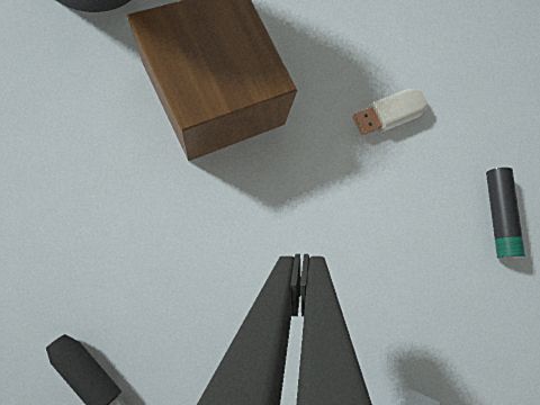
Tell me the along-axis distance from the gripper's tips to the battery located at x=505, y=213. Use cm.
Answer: approximately 8.0 cm
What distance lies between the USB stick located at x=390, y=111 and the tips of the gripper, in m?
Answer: approximately 0.116 m
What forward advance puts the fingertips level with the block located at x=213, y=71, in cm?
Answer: approximately 5.9 cm
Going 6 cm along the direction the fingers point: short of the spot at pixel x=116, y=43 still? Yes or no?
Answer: yes
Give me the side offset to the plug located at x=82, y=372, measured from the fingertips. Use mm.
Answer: 88 mm left
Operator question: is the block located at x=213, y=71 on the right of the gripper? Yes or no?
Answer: no
